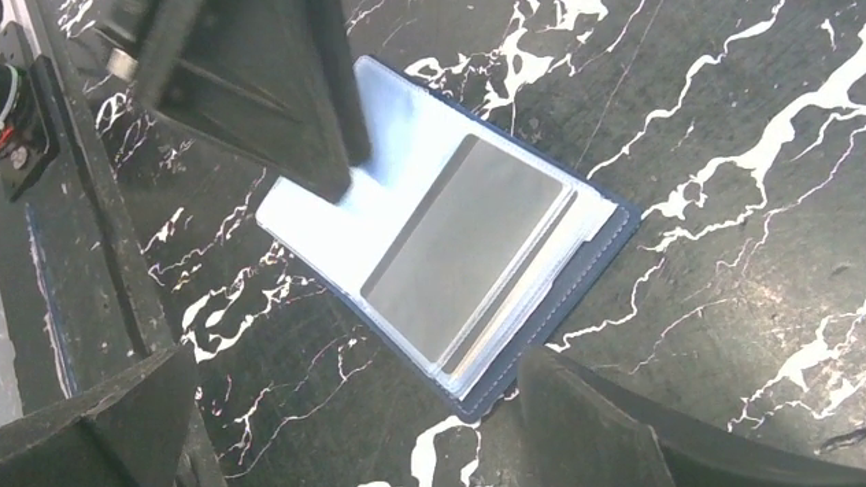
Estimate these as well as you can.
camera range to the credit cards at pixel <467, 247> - 0.239 metres
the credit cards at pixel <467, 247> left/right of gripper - right
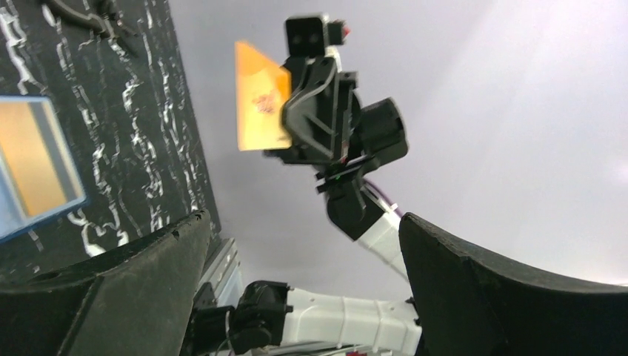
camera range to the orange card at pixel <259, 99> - 0.183 metres
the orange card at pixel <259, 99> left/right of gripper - left
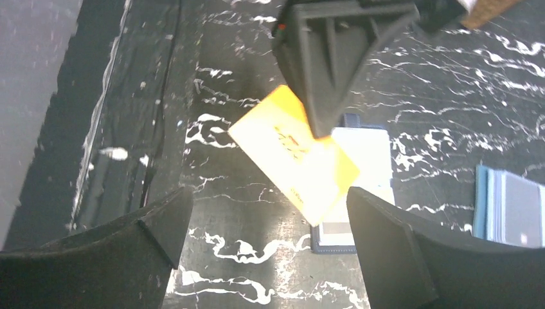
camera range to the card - 0.187 metres
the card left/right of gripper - right
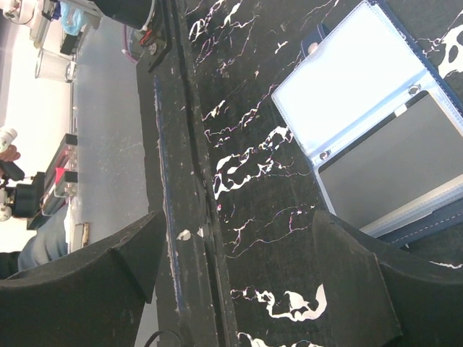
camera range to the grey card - 0.183 metres
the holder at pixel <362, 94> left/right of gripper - right
